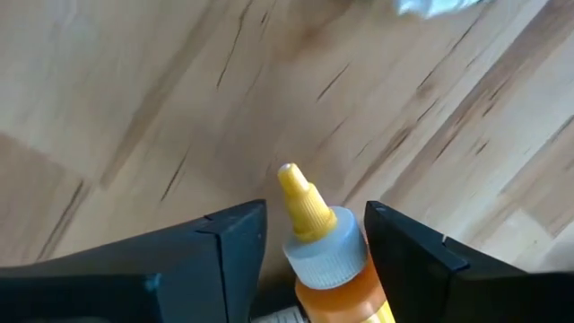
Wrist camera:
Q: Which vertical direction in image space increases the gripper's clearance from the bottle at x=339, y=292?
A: Up.
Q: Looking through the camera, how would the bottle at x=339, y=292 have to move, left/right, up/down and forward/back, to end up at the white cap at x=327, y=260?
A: Left: 0.004 meters / up: 0.012 meters / back: 0.002 meters.
